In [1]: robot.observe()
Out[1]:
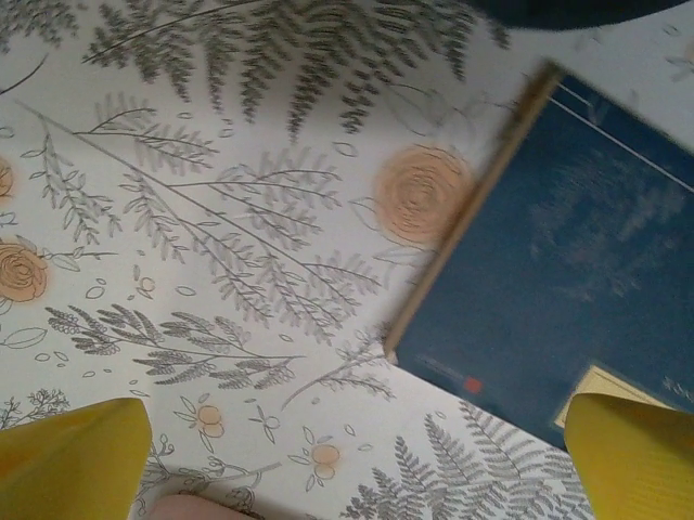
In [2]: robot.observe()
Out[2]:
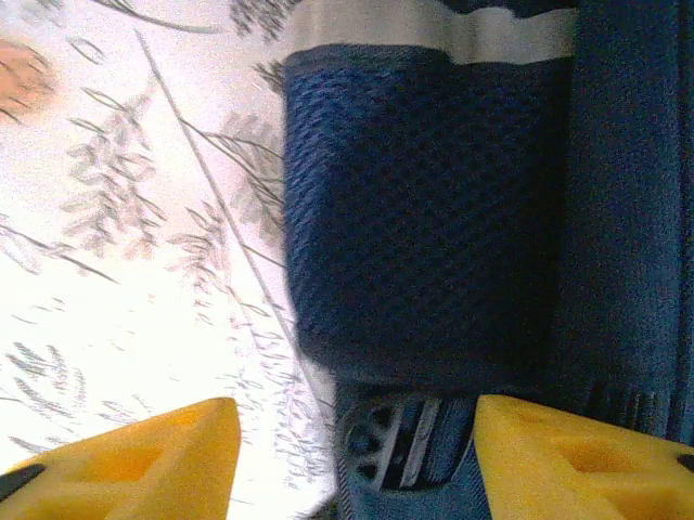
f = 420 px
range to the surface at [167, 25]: 11 cm.
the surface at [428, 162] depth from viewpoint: 9 cm.
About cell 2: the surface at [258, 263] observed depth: 14 cm.
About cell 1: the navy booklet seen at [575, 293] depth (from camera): 17 cm.
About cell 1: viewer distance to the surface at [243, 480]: 21 cm.
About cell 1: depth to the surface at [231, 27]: 15 cm.
